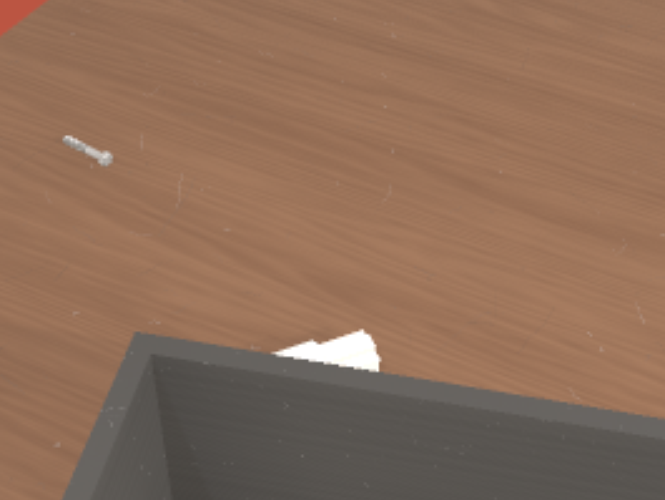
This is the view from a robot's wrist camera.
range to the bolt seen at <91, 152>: 35.6 centimeters
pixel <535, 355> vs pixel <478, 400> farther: pixel <535, 355>
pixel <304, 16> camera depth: 42.8 centimeters
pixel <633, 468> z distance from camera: 20.3 centimeters
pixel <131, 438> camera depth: 20.2 centimeters
